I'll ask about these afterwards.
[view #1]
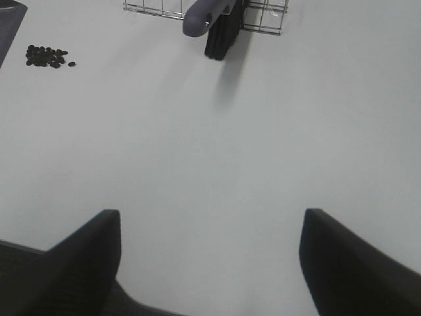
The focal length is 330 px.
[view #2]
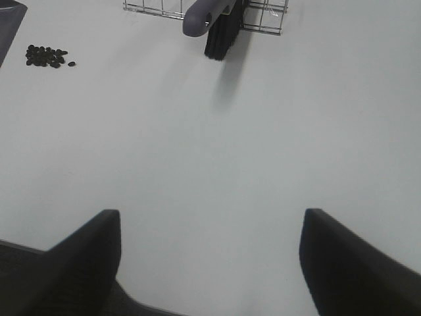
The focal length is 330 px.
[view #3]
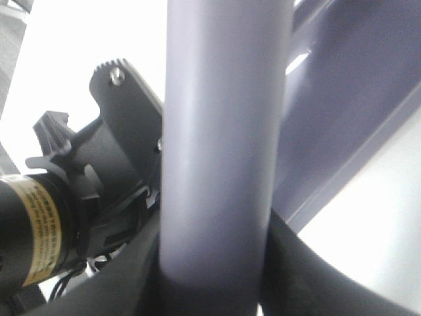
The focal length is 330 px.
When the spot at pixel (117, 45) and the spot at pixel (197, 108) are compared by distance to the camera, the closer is the spot at pixel (197, 108).
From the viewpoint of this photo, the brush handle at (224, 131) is 0.076 m away.
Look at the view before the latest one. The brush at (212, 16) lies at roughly 0.389 m from the camera.
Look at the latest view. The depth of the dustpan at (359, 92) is 0.205 m.
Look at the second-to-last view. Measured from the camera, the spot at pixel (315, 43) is 0.575 m away.
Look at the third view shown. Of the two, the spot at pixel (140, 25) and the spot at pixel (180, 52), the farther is the spot at pixel (140, 25).
